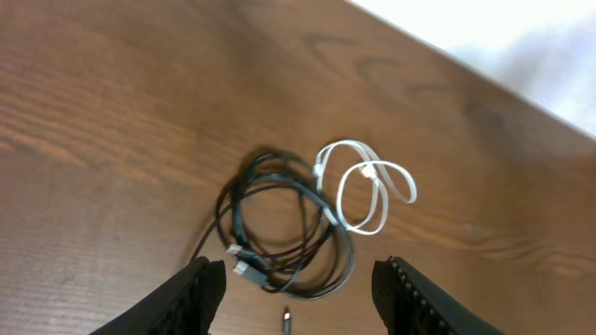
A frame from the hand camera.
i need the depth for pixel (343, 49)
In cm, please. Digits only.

46.1

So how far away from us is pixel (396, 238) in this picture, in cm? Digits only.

45.3

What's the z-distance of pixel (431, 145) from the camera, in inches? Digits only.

20.2

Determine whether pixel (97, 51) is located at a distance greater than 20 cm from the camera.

yes

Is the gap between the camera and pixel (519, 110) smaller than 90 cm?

yes

